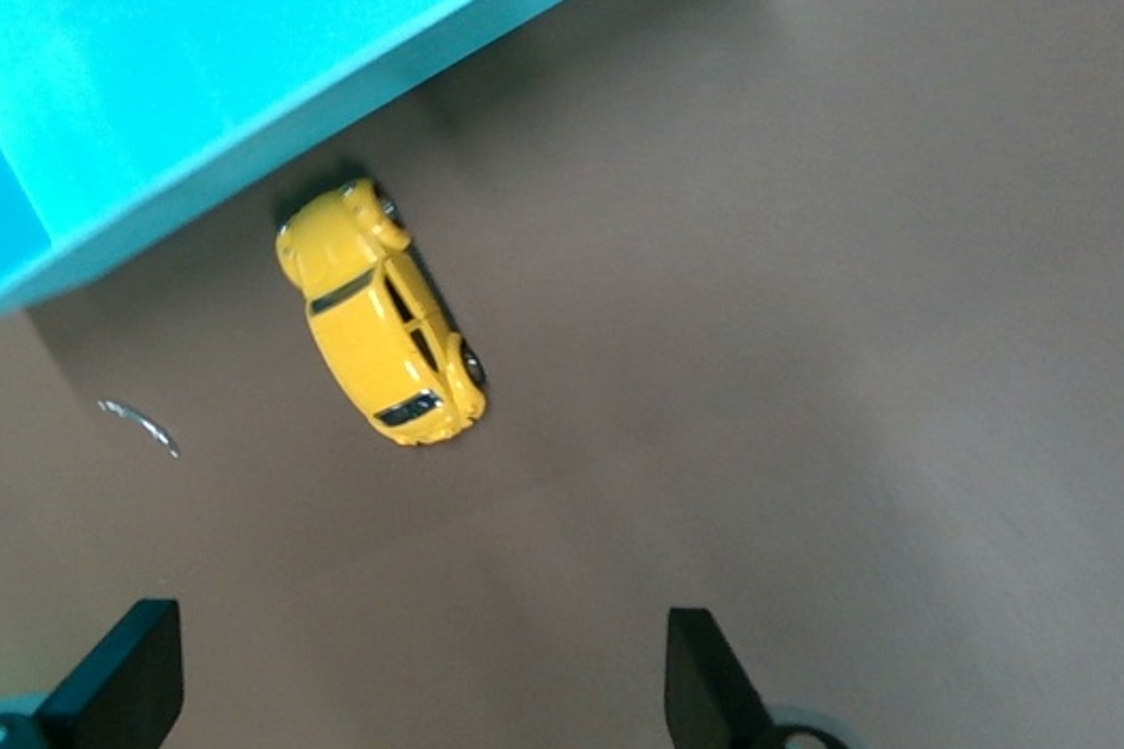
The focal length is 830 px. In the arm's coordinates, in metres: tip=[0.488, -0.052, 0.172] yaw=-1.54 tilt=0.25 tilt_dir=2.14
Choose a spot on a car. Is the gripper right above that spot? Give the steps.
Car: at (392, 347)
Where the gripper would land: (546, 400)
Gap right in the picture: about -0.052 m
Gap up in the picture: about 0.029 m
Picture right, in the arm's axes = (cos(yaw), sin(yaw)) = (cos(-1.54), sin(-1.54)) = (0.031, -1.000)
Picture up, in the arm's axes = (-sin(yaw), cos(yaw)) = (1.000, 0.031)
Move = gap right * picture right + gap up * picture up = -0.052 * (0.031, -1.000) + 0.029 * (1.000, 0.031) = (0.027, 0.053) m
Target = tip + move = (0.488, -0.052) + (0.027, 0.053) = (0.515, 0.001) m
Length of the move = sqrt(0.027^2 + 0.053^2) = 0.059 m
Lined up (within 0.02 m)? 0.059 >= 0.02, so no
